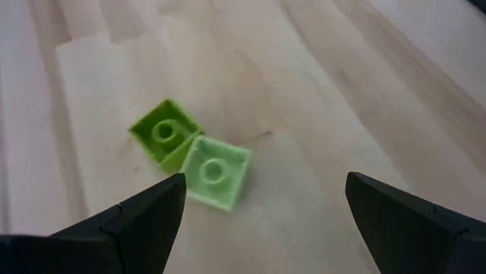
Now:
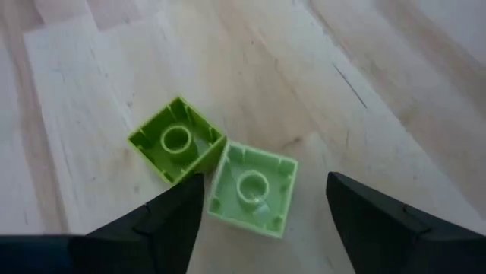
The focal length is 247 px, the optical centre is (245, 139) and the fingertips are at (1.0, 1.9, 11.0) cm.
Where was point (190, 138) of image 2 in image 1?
[177, 130]
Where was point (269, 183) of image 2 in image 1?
[226, 168]
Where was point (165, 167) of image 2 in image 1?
[157, 152]
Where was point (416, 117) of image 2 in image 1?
[374, 116]
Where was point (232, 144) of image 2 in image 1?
[199, 139]
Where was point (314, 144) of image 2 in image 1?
[282, 136]
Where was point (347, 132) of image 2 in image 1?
[311, 127]
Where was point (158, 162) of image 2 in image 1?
[152, 148]
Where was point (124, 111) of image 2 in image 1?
[130, 109]
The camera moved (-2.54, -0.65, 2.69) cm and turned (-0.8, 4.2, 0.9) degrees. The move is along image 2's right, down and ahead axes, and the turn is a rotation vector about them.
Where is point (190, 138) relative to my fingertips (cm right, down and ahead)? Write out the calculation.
In image 1: (177, 130)
Lens distortion: small
Without the rotation = (177, 130) rotated by (0.8, -4.2, -0.9) degrees = (157, 128)
Parallax in x = 157 - 190 = -33 px
Pixels from centre = 157 - 245 = -88 px
Depth = (focal length · move right - pixels from centre · move ahead) / parallax = (247 · (-2.54) - (-88) · 2.69) / (-33) = (-627.38 - (-236.72)) / (-33) = -390.66 / (-33) = 11.8 cm
Right of the camera = (x - centre x) · depth / focal length = (190 - 245) · 11.8 / 247 = -2.6 cm
Down from the camera = (y - centre y) · depth / focal length = (138 - 139) · 11.8 / 247 = 0.0 cm
From the fingertips = (right, down, depth) - fingertips = (-2.6, 0.0, 11.8) - (1.0, 1.9, 11.0) = (-3.6, -1.9, 0.8) cm
Is that point where the fingertips would close? maybe
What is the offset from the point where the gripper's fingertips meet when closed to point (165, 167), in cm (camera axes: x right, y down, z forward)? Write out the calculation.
In image 1: (157, 152)
Lens distortion: small
Without the rotation = (157, 152) rotated by (0.8, -4.2, -0.9) degrees = (136, 150)
Parallax in x = 136 - 165 = -29 px
Pixels from centre = 136 - 245 = -109 px
Depth = (focal length · move right - pixels from centre · move ahead) / parallax = (247 · (-2.54) - (-109) · 2.69) / (-29) = (-627.38 - (-293.21)) / (-29) = -334.17 / (-29) = 11.5 cm
Right of the camera = (x - centre x) · depth / focal length = (165 - 245) · 11.5 / 247 = -3.7 cm
Down from the camera = (y - centre y) · depth / focal length = (167 - 139) · 11.5 / 247 = 1.3 cm
From the fingertips = (right, down, depth) - fingertips = (-3.7, 1.3, 11.5) - (1.0, 1.9, 11.0) = (-4.7, -0.6, 0.5) cm
Is that point where the fingertips would close? maybe
